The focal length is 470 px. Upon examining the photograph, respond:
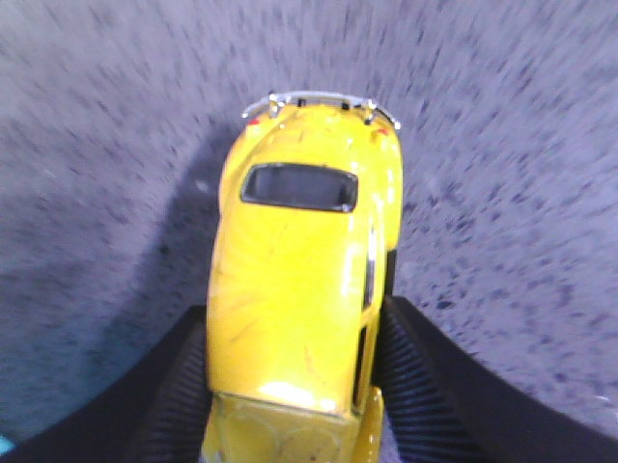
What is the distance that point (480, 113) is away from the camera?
0.14 m

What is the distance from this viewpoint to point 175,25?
160 mm

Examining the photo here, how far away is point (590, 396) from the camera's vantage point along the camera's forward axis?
143 millimetres

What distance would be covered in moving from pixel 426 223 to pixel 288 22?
78mm

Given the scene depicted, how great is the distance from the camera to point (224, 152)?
0.525ft

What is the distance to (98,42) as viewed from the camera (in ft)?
0.54

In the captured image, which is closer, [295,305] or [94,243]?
[295,305]

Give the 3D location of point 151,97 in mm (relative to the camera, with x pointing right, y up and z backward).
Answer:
(-54, 39, -163)

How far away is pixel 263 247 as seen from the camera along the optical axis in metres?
0.10

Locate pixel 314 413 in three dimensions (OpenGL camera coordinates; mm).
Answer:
(1, -41, -96)

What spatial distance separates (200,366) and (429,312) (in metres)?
0.08

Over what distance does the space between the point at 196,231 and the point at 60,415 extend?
87mm

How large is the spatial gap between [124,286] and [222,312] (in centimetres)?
8.3

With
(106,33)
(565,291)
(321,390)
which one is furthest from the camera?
(106,33)

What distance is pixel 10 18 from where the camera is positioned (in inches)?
6.71

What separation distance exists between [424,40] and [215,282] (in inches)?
3.83

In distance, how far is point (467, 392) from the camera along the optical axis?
7.5cm

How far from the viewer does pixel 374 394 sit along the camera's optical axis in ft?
0.38

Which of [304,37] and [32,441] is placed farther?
[304,37]

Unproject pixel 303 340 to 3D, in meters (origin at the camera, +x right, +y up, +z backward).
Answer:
(-0.001, -0.027, -0.097)

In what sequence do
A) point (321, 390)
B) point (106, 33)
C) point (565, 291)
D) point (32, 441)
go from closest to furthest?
point (32, 441)
point (321, 390)
point (565, 291)
point (106, 33)

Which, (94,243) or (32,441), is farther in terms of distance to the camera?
(94,243)

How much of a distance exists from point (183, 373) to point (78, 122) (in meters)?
0.12
